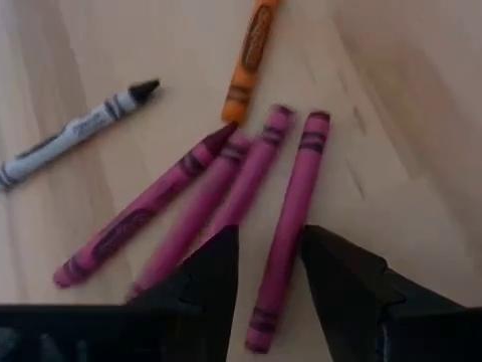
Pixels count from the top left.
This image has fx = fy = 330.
Gripper aimed at the magenta crayon at (159, 195), within 2.5 centimetres? Write 1 for yes and 0 for no.
Answer:
0
Gripper-to-grey-white crayon at (128, 101) alignment offset, please.
Answer:
Left by 6.1 centimetres, up by 4.2 centimetres.
Compared with the jaws, is the orange stub on the left or the right?
Answer:
Left.
Check whether the end effector's approach axis comes within 2 centimetres of the pink crayon at (165, 259). Write 1 for yes and 0 for no.
Answer:
0
how far do the fingers have to go forward to get to the grey-white crayon at (128, 101)
Answer:
Around 4.2 centimetres.
Which direction along the image's vertical axis must the gripper shift to point at the orange stub?
Answer:
Up.
How much reach is still needed along the approach axis to get level with the magenta crayon at (159, 195)?
Answer:
Around 1.7 centimetres.
After going 1 centimetre forward, am I still short of the orange stub? Write 1 for yes and 0 for no.
Answer:
1
